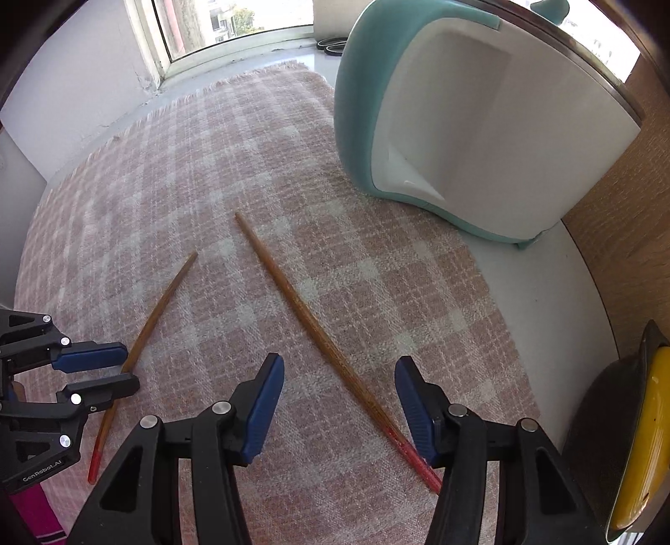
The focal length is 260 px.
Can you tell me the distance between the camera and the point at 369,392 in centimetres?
12.6

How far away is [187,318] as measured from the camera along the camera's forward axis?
0.454ft

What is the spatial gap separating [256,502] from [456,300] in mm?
169

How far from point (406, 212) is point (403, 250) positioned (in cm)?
3.0

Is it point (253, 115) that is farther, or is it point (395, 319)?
point (253, 115)

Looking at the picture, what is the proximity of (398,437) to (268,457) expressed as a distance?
0.071 meters

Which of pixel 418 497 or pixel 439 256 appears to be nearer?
pixel 418 497

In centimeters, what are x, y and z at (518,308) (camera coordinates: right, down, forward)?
(12.6, 1.2, 14.7)

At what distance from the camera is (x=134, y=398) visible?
0.393 ft

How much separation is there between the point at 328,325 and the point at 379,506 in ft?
0.361

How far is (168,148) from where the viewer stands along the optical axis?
7.59 inches

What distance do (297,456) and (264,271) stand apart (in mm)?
107

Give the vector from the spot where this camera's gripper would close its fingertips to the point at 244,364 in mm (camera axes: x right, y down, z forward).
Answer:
(-52, 3, 2)

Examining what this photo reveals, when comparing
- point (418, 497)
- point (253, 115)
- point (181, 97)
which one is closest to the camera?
point (418, 497)

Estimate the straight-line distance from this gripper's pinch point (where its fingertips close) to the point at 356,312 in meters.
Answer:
0.029

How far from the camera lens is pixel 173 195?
0.170 metres

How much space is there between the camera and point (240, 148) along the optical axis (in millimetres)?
186

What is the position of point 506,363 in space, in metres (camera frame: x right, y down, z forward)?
(0.106, 0.045, 0.132)

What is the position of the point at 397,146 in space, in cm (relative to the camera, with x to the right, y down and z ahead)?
(3.2, -7.5, 11.6)

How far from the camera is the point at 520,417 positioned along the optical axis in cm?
12.0

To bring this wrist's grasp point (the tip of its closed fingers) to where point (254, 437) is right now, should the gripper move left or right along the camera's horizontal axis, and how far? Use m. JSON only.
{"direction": "left", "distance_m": 0.028}

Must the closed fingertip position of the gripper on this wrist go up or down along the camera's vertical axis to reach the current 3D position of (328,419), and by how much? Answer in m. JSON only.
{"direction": "down", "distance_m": 0.030}

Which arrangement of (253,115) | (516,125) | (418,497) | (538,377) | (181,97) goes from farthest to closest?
(181,97)
(253,115)
(538,377)
(418,497)
(516,125)

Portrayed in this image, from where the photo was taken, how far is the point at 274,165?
0.178 m

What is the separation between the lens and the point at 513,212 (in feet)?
0.408

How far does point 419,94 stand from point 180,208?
17.7cm
